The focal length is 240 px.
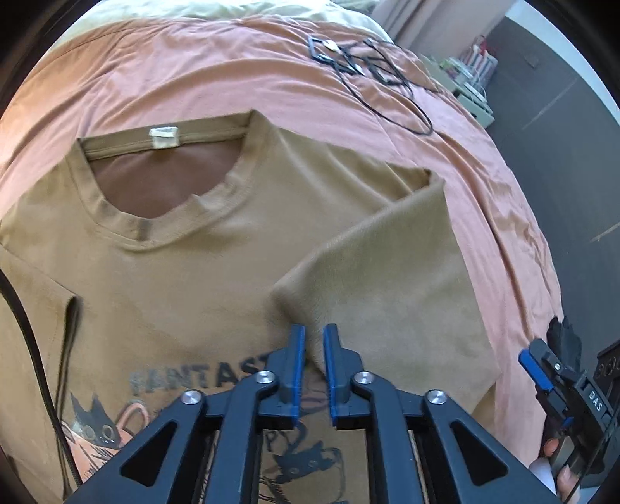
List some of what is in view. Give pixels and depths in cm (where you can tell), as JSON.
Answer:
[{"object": "dark floor", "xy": [562, 116]}, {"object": "black cable", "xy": [23, 329]}, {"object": "tan T-shirt", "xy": [201, 271], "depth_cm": 13.5}, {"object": "orange blanket", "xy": [271, 69], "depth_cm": 23.3}]

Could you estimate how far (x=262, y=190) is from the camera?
167mm

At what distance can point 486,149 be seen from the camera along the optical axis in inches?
14.82

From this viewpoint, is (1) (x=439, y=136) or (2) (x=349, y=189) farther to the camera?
(1) (x=439, y=136)

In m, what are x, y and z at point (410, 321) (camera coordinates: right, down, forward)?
(0.070, 0.039, 0.151)

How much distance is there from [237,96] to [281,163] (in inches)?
4.81

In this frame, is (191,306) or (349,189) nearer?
(191,306)

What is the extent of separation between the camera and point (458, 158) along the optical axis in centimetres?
28.5

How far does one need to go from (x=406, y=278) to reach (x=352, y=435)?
116 millimetres

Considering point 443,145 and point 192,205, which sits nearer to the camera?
point 192,205

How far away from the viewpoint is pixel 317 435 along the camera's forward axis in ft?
0.383

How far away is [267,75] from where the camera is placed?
0.230 meters

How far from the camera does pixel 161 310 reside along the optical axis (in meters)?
0.119

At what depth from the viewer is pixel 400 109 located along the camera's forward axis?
0.935ft

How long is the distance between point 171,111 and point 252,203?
0.155m

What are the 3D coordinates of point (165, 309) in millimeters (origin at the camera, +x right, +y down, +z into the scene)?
(-87, 26, 121)

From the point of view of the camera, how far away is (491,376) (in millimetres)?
149

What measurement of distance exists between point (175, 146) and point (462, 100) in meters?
1.244
